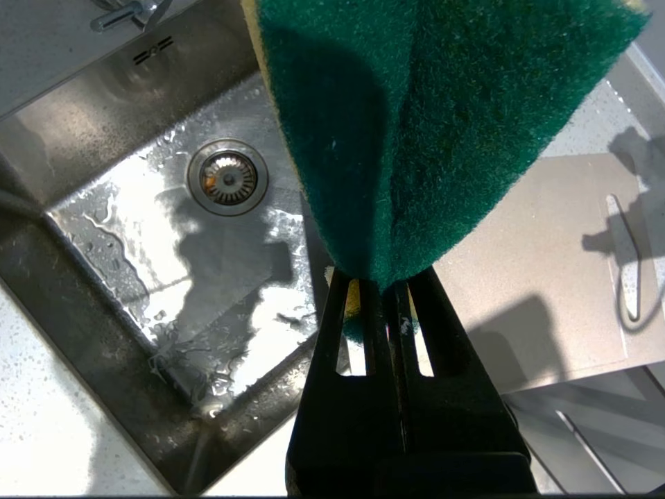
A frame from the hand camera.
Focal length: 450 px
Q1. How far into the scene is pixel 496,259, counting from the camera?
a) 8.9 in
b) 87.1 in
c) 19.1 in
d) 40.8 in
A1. c)

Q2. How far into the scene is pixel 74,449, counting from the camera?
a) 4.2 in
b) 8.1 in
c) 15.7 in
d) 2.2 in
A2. c)

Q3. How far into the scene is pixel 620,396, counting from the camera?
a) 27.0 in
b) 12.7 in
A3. a)

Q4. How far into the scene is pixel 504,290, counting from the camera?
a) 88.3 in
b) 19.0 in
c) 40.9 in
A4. b)

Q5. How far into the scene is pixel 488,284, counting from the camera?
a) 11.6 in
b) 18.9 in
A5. b)

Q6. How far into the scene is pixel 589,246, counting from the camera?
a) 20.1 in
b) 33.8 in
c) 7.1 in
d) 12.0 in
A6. a)

